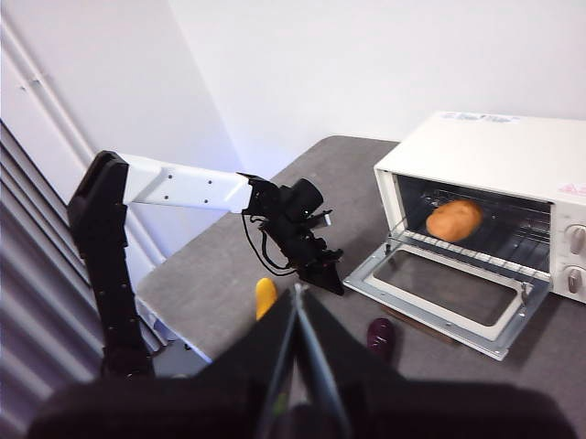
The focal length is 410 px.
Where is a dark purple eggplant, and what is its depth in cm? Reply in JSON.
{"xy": [380, 335], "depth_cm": 65.6}
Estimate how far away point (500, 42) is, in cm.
83.9
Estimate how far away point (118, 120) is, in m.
1.522
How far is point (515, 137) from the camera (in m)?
0.666
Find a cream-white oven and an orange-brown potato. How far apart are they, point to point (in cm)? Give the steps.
Cream-white oven: at (494, 151), depth ≈ 65.3 cm
Orange-brown potato: at (453, 219), depth ≈ 67.7 cm
Gap in the image plane ≈ 12.2 cm
Depth gap = 67.7 − 65.3 = 2.4 cm
Total distance = √(gap in the image plane² + depth gap²) = √(12.2² + 2.4²) = 12.4 cm
